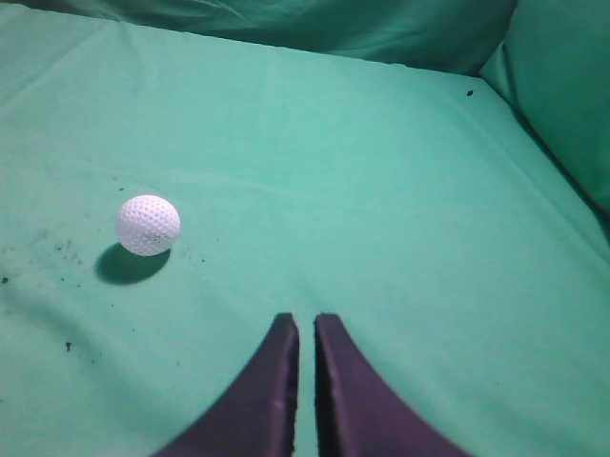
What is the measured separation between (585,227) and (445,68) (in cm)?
37.3

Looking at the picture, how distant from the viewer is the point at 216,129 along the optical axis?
1.493 ft

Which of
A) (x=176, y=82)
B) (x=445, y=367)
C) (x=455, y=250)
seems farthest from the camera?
(x=176, y=82)

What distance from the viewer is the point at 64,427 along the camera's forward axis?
21.8 cm

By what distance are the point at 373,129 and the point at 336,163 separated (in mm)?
87

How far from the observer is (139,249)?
0.956 feet

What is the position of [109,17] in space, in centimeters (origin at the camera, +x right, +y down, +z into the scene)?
(-28.5, -27.9, 67.9)

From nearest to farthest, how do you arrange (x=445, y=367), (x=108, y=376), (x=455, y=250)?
(x=108, y=376) < (x=445, y=367) < (x=455, y=250)

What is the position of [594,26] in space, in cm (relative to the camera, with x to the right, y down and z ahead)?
(27.9, -18.0, 45.7)

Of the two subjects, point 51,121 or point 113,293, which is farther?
point 51,121

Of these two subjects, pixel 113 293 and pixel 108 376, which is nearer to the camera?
pixel 108 376

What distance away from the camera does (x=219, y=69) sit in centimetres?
57.0

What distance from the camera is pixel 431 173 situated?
0.44 meters

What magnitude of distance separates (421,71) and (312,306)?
1.545ft

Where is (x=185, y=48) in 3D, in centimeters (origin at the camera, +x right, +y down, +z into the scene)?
(-15.7, -21.1, 60.8)

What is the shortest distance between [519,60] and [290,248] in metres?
0.43

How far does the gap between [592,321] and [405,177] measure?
0.19 metres

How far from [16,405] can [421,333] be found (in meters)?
0.22

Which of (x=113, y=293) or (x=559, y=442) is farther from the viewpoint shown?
(x=113, y=293)

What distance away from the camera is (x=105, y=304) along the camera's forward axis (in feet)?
0.90

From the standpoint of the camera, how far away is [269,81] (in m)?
0.56

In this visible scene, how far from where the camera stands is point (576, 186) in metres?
0.46

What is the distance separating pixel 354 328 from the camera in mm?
285
